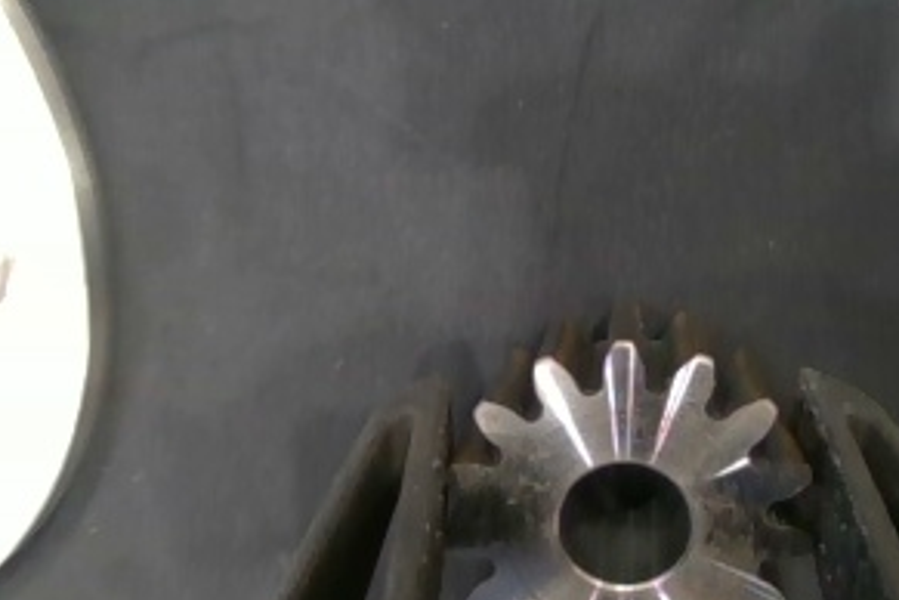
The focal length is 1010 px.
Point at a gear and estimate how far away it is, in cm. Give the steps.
Pixel: (625, 487)
Opposite edges: (491, 506), (762, 518)
Span in pixels = sqrt((762 - 491)^2 + (518 - 506)^2) = 271 px
Actual span ≈ 3.1 cm
Distance = focal length * actual span / span in pixels = 1010 * 3.1 / 271 = 11.6 cm
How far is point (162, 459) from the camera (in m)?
0.151
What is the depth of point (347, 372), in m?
0.142
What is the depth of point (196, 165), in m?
0.134
